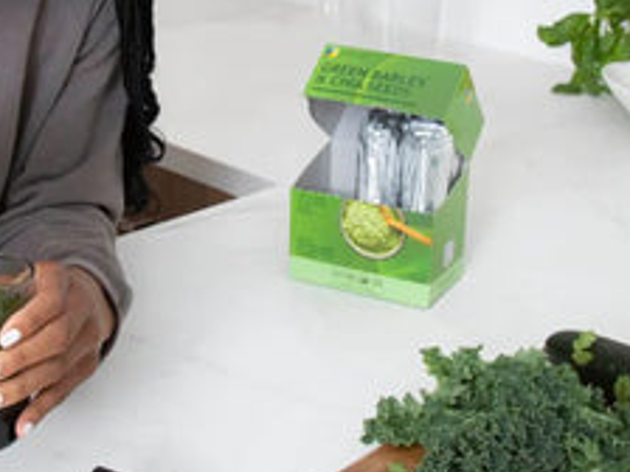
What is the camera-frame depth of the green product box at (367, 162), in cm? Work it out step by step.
Edge pixels: (402, 54), (366, 297)
Real size parallel to the image plane ≈ 22.4 cm
Size in the image = √((402 - 366)² + (297 - 54)²) = 246 px
Focal length ≈ 1400 px
Depth = focal length × real size / size in the image = 1400 × 22.4 / 246 = 127.5 cm
